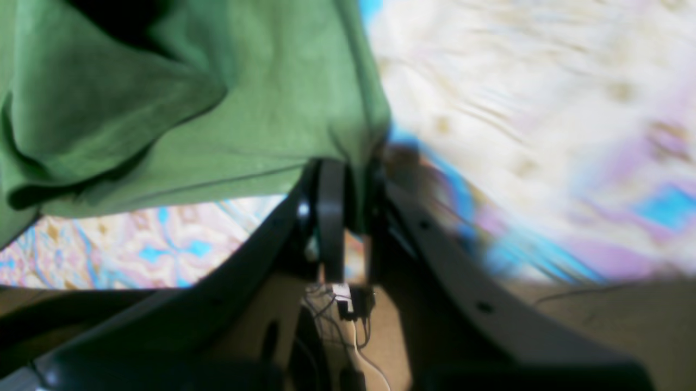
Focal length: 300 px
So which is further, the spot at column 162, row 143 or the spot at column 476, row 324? the spot at column 162, row 143
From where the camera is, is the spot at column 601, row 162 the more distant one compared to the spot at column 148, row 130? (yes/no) no
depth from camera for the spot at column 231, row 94 The camera is 12.7 cm from the spot at column 231, row 94.
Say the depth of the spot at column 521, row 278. I'd say 11.4 cm.
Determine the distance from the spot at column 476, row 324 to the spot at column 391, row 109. About 8.2 cm apart.
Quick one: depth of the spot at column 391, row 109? It's about 11.3 cm away.
